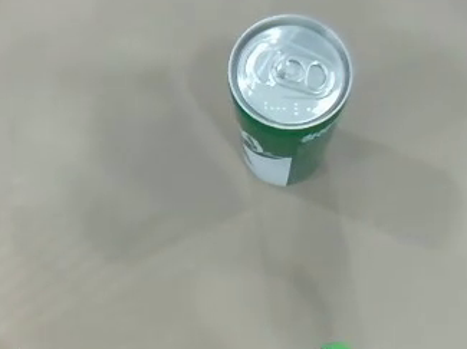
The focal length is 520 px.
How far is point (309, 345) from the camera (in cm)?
31.7
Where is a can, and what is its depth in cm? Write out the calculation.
Pixel: (289, 69)
Endpoints: (236, 110), (350, 85)
Apparent size = sqrt((350 - 236)**2 + (110 - 85)**2) = 117 px
True size ~ 5.0 cm
Depth = focal length * true size / apparent size = 520 * 5.0 / 117 = 22.2 cm
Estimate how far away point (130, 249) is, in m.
0.346
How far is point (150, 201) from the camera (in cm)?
34.7
